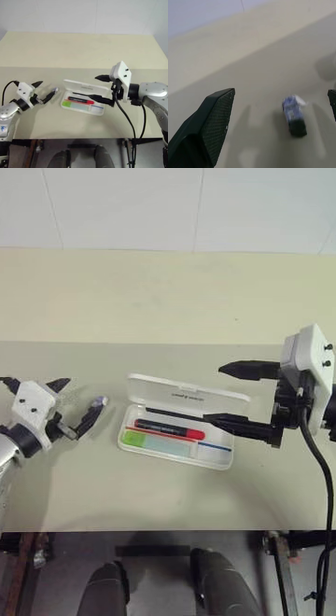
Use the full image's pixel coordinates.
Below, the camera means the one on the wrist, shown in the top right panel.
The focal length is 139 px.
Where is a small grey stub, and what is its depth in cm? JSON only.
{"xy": [294, 113], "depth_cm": 12.0}
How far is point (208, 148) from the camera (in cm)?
6.1
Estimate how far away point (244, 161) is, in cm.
10.6
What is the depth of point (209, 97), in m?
0.08
